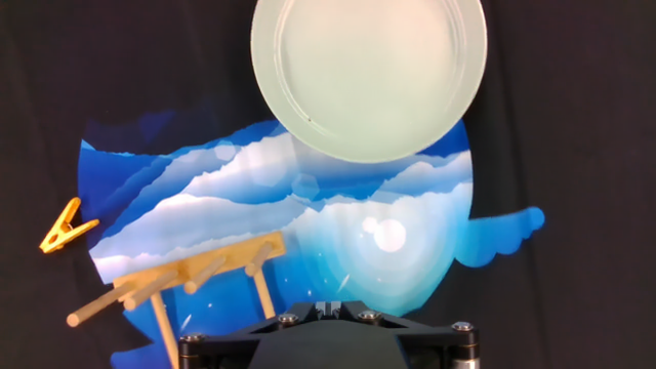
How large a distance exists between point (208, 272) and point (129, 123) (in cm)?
16.6

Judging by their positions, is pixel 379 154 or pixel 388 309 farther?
pixel 388 309

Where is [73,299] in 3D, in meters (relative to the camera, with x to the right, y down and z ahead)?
(-0.241, 0.101, 0.434)

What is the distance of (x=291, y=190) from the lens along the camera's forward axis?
1.402 ft

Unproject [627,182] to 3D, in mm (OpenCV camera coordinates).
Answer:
(269, -8, 422)

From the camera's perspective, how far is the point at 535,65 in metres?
0.418

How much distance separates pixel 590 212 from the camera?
424mm

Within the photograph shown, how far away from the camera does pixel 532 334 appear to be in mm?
430

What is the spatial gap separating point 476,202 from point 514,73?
121mm

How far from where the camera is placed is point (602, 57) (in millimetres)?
417

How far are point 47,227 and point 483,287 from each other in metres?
0.407

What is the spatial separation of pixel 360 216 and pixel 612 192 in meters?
0.230

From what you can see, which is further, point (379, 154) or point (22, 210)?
point (22, 210)

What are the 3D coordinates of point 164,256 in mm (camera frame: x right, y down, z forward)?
(-156, 61, 431)

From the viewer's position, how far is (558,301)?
16.85 inches

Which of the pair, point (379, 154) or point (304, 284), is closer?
point (379, 154)

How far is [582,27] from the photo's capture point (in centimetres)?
41.6

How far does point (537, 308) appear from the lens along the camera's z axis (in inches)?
16.87

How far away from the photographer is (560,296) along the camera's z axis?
42.8 cm

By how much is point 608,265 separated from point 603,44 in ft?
0.658

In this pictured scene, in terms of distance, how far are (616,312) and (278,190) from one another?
0.332 m
